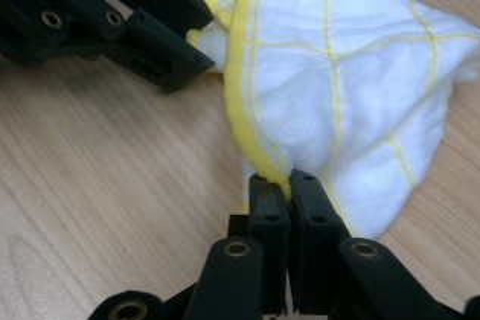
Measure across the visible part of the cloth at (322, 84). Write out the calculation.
Actual span ≈ 11.9 cm
Edges: (208, 26), (437, 143)
Span in pixels = √((437 − 208)² + (143 − 26)²) = 257 px
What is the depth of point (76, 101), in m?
0.147
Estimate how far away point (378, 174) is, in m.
0.127
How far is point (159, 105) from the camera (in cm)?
15.2
